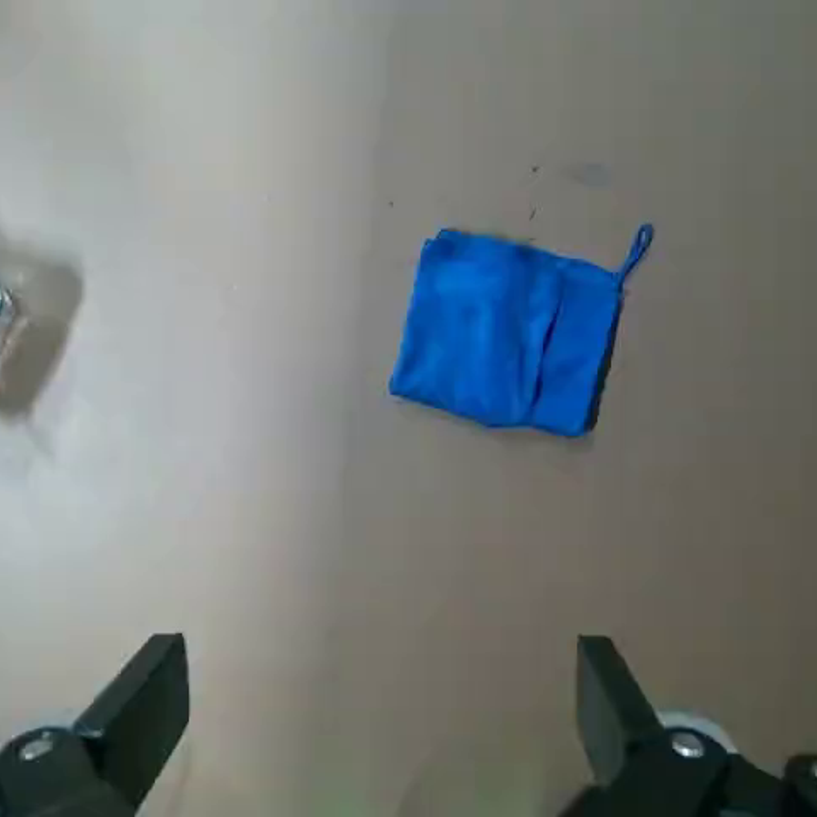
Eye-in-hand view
the cloth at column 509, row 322 lateral offset from jaws: Right 8 cm
forward reach from the gripper tips to the cloth: 40 cm
